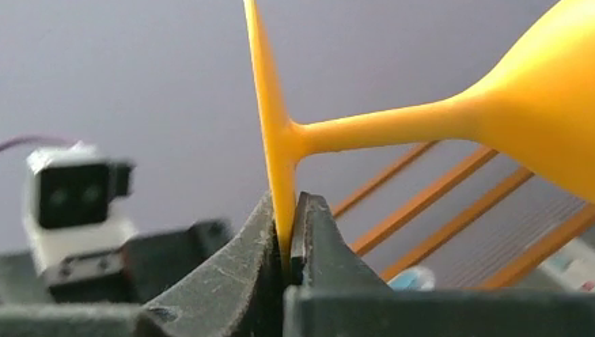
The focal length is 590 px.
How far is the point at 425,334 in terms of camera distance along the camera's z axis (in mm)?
33

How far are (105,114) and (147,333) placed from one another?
0.684 metres

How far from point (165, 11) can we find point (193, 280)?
61.2 cm

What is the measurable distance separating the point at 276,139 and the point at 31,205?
0.811 feet

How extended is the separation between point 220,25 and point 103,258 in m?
0.404

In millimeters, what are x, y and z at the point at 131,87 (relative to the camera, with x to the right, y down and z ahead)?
(-190, -93, 678)

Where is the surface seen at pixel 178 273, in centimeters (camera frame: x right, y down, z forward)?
(-6.6, 5.8, 33.6)

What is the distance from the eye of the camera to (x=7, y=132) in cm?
67.2

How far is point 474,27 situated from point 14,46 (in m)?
0.542

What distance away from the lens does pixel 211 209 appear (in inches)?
29.16

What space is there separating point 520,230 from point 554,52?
0.686 m

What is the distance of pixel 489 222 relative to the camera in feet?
2.459

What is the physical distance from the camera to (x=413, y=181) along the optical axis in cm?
63.8

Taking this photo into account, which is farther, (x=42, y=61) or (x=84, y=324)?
(x=42, y=61)

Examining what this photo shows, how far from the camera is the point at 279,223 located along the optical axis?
0.395 ft

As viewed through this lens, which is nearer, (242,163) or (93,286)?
(93,286)

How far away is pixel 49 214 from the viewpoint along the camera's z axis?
33.0cm

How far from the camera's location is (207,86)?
0.692 meters

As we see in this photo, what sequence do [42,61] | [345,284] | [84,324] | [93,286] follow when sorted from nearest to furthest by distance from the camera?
[84,324], [345,284], [93,286], [42,61]

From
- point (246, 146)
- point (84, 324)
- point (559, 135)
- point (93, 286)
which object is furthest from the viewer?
point (246, 146)

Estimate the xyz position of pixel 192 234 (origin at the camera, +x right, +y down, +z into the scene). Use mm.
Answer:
(-62, 38, 354)

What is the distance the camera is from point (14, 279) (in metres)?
0.287

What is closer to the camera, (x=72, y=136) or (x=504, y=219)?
(x=72, y=136)
